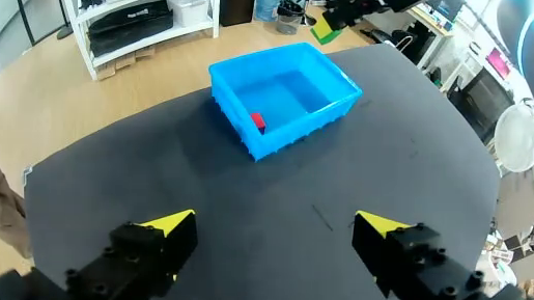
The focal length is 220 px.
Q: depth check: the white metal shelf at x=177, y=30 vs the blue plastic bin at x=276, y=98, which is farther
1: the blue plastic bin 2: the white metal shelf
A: 2
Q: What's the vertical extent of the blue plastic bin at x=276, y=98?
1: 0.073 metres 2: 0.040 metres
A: 1
